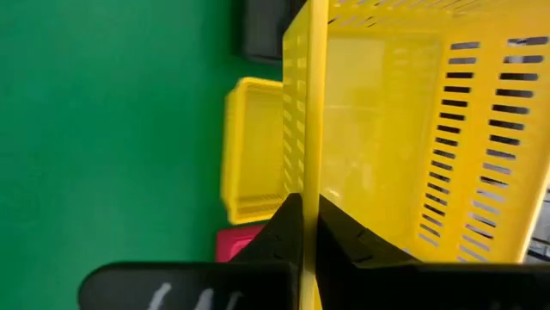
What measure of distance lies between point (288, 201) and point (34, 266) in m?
0.284

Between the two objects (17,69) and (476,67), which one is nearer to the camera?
(476,67)

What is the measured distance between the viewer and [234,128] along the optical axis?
0.285 meters

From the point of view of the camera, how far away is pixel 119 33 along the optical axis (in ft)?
0.833

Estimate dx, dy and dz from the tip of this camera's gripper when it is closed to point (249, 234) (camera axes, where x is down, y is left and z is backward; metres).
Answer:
(0.069, 0.041, -0.204)

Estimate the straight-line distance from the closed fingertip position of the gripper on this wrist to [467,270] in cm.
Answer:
7.5

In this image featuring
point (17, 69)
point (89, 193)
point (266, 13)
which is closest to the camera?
point (17, 69)

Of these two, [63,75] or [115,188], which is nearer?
[63,75]

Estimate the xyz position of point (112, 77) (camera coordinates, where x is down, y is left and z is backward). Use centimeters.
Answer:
(-7.2, 15.3, -25.7)

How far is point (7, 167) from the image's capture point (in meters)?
0.227

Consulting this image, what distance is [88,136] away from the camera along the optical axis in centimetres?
25.5

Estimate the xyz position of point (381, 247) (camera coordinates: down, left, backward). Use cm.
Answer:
(2.1, -2.4, -6.4)

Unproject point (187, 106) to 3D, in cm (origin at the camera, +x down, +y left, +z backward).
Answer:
(-5.3, 9.6, -30.2)

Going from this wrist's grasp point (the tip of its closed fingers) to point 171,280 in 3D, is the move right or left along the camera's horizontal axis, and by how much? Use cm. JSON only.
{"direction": "left", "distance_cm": 2.4}

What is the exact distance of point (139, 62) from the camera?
10.54 inches

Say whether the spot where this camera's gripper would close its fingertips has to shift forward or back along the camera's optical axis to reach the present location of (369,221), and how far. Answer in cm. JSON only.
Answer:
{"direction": "forward", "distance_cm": 7.8}

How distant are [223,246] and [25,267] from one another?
179 millimetres

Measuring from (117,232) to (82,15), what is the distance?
204 millimetres

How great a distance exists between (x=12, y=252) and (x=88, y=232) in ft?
0.179

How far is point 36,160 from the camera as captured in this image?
0.237 m

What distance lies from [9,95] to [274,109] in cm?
25.1

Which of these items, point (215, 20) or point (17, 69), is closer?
point (17, 69)

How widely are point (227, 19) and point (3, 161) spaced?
24.3 centimetres

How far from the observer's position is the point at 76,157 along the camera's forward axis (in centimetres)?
25.2

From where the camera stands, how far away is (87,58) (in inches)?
9.62

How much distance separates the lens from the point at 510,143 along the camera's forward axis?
0.437 feet

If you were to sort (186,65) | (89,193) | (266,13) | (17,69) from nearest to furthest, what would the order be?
(17,69) → (89,193) → (186,65) → (266,13)
